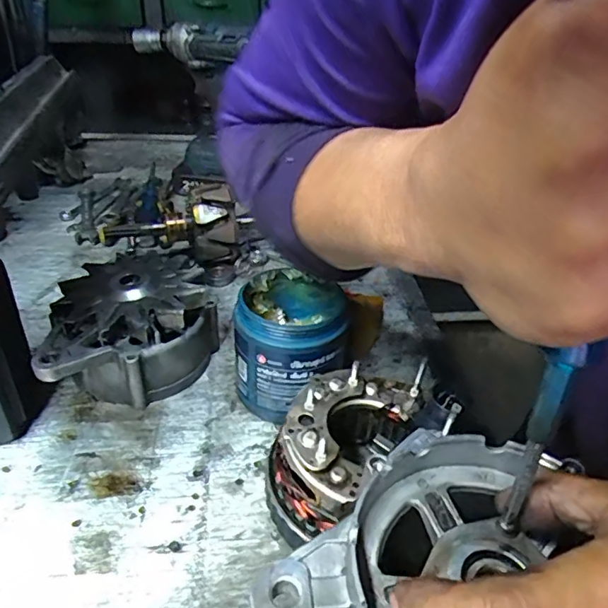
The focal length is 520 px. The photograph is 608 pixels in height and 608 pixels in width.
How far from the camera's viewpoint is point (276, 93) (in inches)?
11.55

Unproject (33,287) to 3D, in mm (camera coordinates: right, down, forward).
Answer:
(-297, -18, 574)

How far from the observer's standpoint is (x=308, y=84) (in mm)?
272

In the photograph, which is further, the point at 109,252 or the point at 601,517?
the point at 109,252

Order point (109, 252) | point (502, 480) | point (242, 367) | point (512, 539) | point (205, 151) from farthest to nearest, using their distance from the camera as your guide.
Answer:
1. point (205, 151)
2. point (109, 252)
3. point (242, 367)
4. point (502, 480)
5. point (512, 539)

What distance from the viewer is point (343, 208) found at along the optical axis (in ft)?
0.789

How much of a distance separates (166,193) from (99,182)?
0.401ft

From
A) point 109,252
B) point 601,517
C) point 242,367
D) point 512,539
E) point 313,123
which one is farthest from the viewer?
point 109,252

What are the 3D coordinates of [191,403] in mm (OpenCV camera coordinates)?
(-97, 86, 453)

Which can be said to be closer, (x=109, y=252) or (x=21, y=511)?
(x=21, y=511)

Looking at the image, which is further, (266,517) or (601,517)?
(266,517)

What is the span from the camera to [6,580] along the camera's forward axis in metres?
0.321

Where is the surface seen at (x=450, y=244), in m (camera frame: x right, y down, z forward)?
(0.050, -0.020, 0.179)

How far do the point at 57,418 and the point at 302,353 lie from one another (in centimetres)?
21.2

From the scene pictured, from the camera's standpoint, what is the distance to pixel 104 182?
80.5 cm

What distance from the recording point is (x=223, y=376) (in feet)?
1.585

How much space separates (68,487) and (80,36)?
121.2 centimetres

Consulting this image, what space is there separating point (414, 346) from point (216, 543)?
0.905 ft

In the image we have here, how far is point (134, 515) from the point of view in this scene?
0.364 metres

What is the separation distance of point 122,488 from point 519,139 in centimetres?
35.6

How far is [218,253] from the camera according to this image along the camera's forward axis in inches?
23.78

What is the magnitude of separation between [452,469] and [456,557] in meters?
0.048

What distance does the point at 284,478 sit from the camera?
1.104ft
